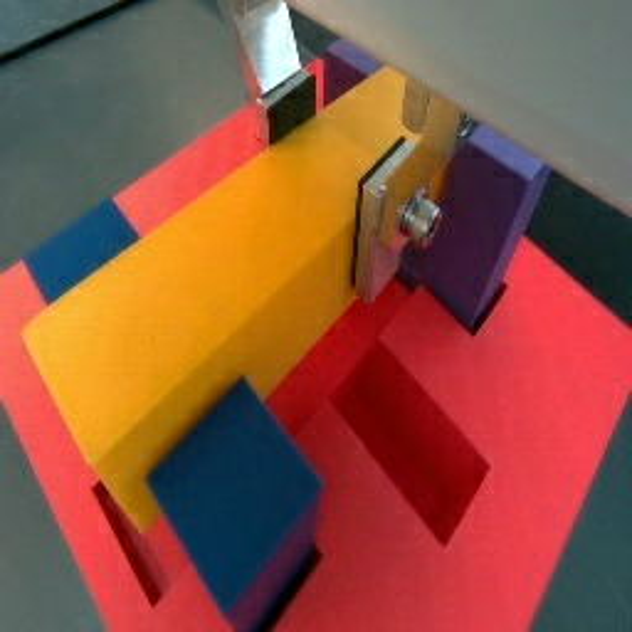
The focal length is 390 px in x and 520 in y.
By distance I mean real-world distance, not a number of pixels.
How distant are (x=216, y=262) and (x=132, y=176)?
0.707 feet

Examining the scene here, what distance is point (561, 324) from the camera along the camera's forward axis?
18.8cm

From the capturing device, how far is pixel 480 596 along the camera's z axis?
0.137m

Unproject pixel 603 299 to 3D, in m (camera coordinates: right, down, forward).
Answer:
(0.198, -0.008, 0.257)

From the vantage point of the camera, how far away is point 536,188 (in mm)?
149

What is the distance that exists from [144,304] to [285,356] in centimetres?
4.4

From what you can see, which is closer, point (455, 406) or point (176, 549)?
point (176, 549)

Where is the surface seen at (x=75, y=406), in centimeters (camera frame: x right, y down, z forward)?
(-4.9, 1.4, 8.0)

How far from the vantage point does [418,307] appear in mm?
187

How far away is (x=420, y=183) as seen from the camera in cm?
10.7

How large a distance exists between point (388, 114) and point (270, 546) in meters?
0.119

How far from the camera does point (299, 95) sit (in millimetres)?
131

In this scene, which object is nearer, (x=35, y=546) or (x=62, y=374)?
(x=62, y=374)

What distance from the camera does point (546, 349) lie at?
182 mm

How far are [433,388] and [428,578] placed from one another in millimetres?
58

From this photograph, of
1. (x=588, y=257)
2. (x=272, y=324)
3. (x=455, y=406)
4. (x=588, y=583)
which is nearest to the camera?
(x=272, y=324)

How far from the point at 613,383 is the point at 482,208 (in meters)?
0.096

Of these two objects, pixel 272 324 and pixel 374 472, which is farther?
pixel 374 472

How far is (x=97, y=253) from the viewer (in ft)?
0.384

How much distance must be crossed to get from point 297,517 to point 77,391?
0.173ft

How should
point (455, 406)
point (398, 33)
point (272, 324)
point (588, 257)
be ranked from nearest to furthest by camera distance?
point (398, 33)
point (272, 324)
point (455, 406)
point (588, 257)

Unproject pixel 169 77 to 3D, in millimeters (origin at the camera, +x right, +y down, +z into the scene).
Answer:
(-120, -153, 328)

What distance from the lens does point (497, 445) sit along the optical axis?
161 millimetres
